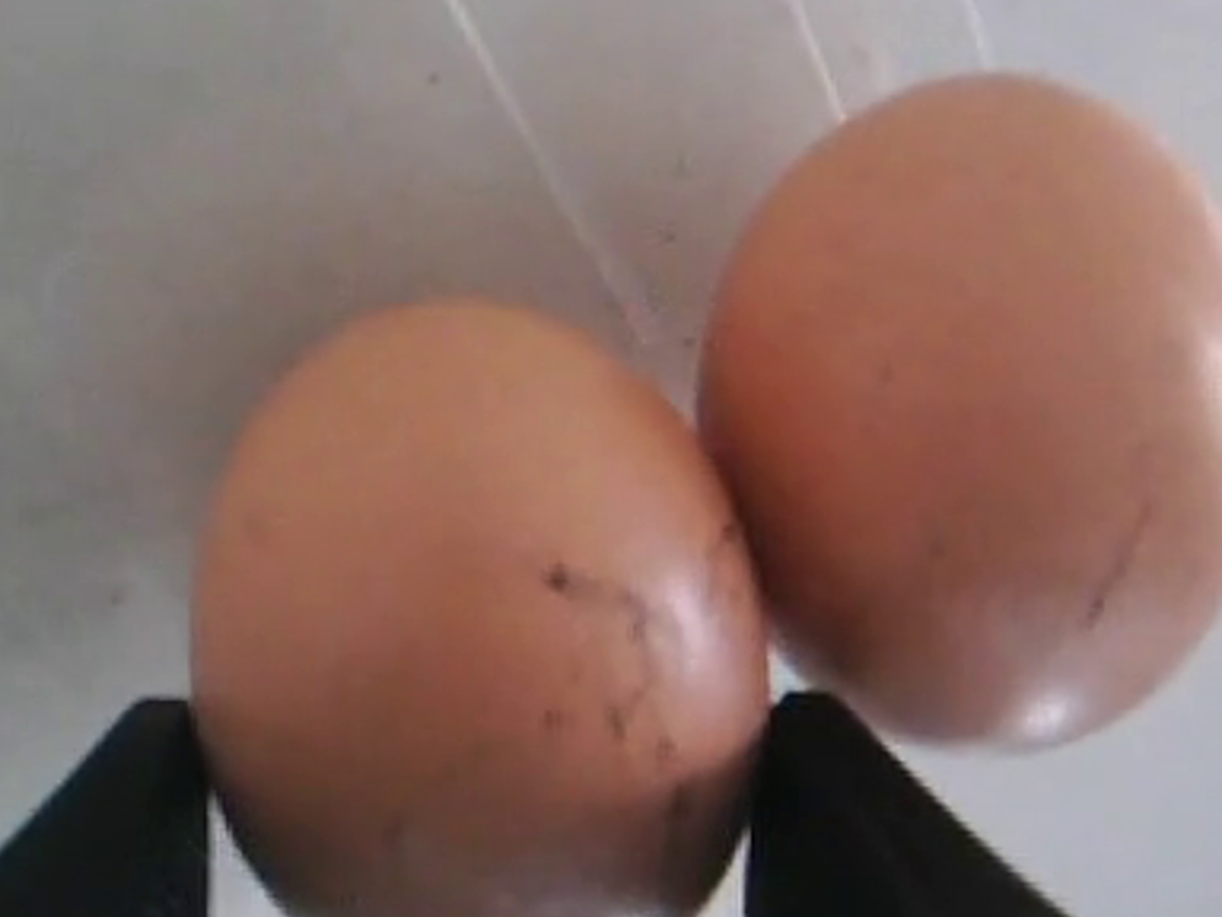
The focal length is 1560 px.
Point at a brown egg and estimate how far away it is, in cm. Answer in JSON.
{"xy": [984, 377], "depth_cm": 10.7}
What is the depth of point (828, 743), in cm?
10.8
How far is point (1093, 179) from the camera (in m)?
0.111
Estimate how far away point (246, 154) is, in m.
0.119
